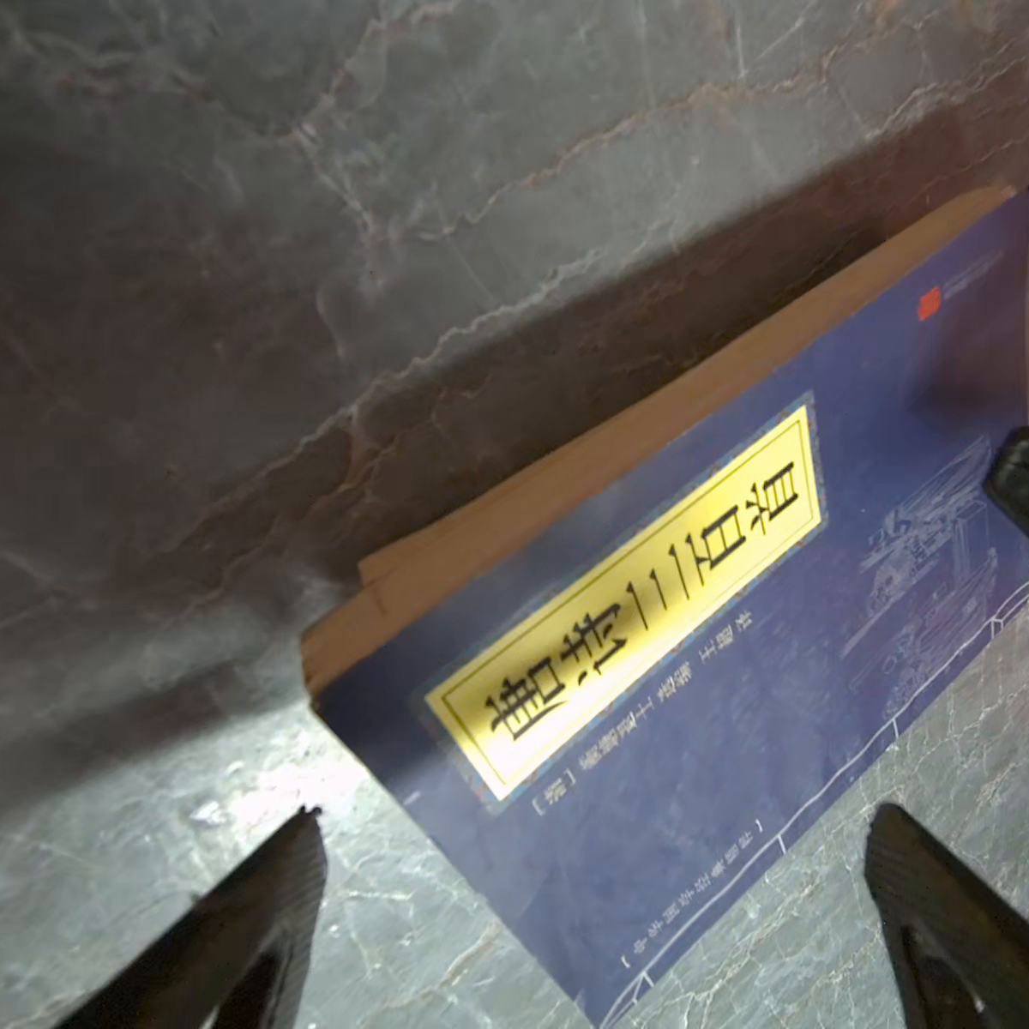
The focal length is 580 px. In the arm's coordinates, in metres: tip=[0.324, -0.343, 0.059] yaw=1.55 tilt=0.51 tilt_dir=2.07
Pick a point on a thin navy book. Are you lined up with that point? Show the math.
Thin navy book: at (670, 641)
Spot straight below the gripper: (545, 772)
Gap right in the image ≈ 0.028 m
Gap up in the image ≈ 0.020 m
Image right, in the arm's axes = (cos(yaw), sin(yaw)) = (cos(1.55), sin(1.55)) = (0.021, 1.000)
Image up, in the arm's axes = (-sin(yaw), cos(yaw)) = (-1.000, 0.021)
Move = gap right × image right + gap up × image up = 0.028 × (0.021, 1.000) + 0.020 × (-1.000, 0.021) = (-0.019, 0.028) m
Target = tip + move = (0.324, -0.343) + (-0.019, 0.028) = (0.305, -0.315) m
Distance to move = √((-0.019)² + 0.028²) = 0.034 m
Lined up (within 0.02 m)? 0.034 ≥ 0.02, so no
